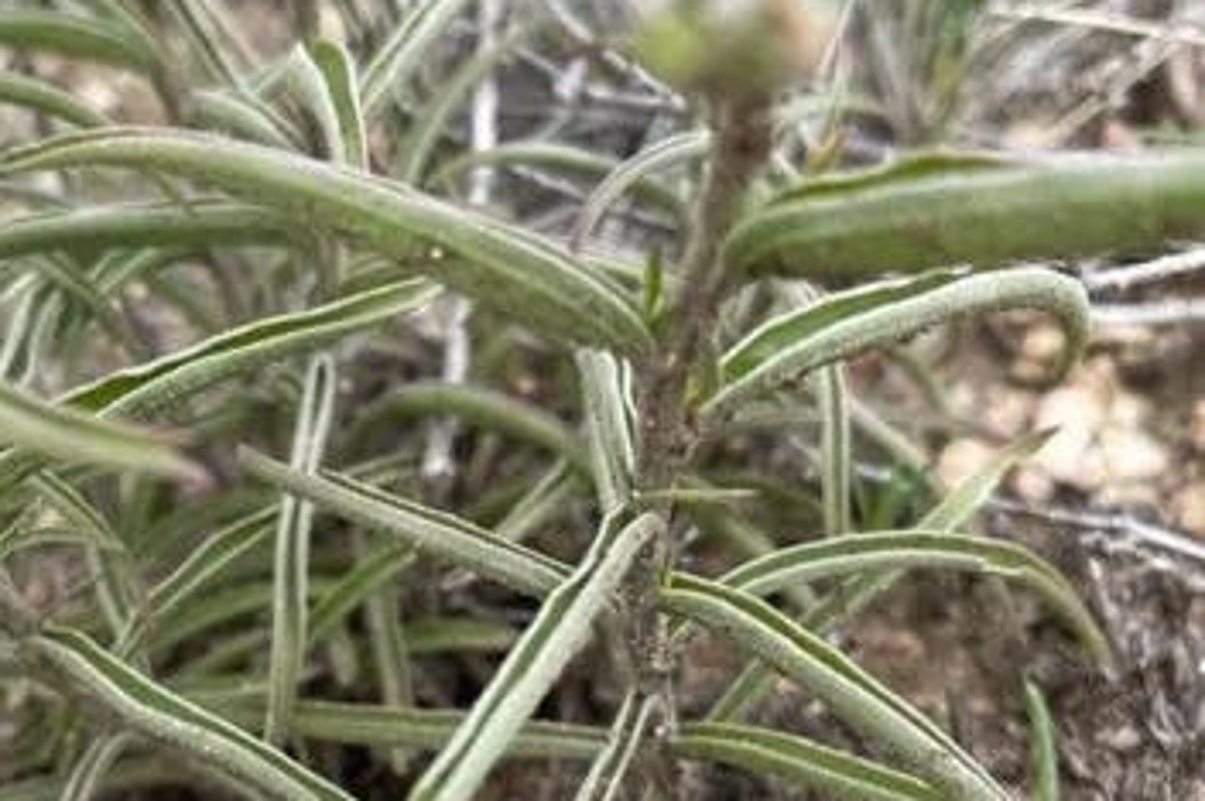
(1) How far from the camera would you say the pointed leaf at (385, 224) is?
Solution: 212 millimetres
(2) Checking: how far is the pebble at (1093, 439) from my camera right now?
Solution: 312 millimetres
(3) how far between the surface at (751, 522) and the pebble at (1093, 439)
Solution: 40 millimetres
(4) The pointed leaf at (385, 224) and the surface at (1117, 196): distance?
Solution: 49 millimetres
